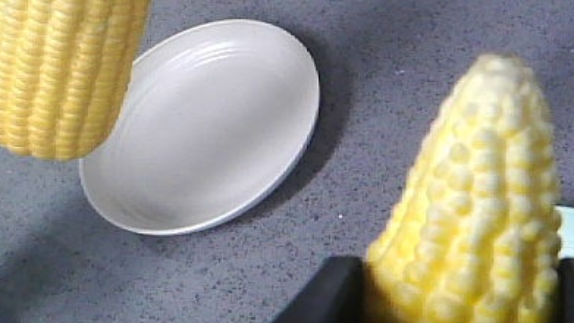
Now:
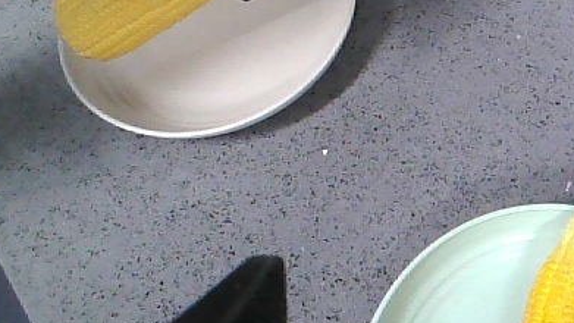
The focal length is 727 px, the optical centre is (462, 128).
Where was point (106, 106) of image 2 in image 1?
[128, 221]
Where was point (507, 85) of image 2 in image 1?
hidden
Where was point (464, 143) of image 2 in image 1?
hidden
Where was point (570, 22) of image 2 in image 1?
hidden
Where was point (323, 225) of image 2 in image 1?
hidden
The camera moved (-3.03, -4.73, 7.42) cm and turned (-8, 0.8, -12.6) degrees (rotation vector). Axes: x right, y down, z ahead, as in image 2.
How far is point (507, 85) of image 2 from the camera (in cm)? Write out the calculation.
Same point in image 1: hidden, so can't triangulate
Depth ≈ 45.1 cm
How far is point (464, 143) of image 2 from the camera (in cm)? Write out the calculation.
Same point in image 1: hidden, so can't triangulate
Depth ≈ 43.5 cm
